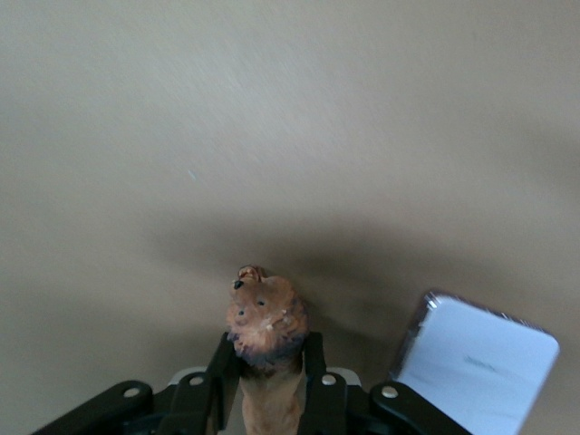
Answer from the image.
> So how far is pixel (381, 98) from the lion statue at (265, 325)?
roughly 12.9 cm
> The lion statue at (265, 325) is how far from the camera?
roughly 14.1 cm
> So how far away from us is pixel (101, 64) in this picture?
roughly 18.3 cm
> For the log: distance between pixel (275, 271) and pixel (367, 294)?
roughly 5.4 cm
